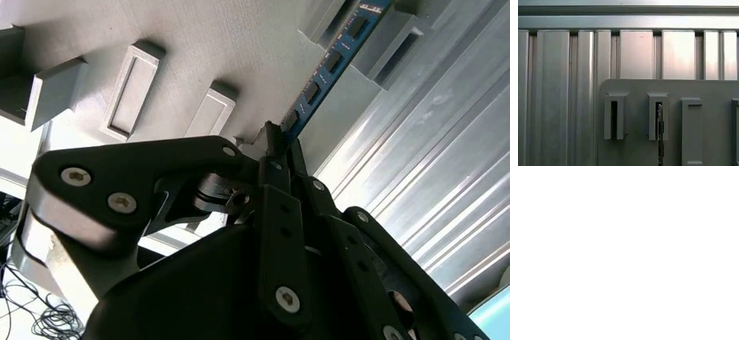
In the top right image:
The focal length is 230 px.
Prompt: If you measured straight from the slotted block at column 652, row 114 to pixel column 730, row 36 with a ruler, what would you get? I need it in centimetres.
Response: 10.5 cm

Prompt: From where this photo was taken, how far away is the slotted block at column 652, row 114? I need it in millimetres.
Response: 182 mm

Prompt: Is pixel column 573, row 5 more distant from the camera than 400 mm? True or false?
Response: false

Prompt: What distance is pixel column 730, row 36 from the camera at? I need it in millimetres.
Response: 208 mm

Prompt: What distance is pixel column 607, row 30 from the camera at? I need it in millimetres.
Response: 215 mm

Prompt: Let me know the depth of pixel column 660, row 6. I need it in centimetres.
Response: 21.1 cm

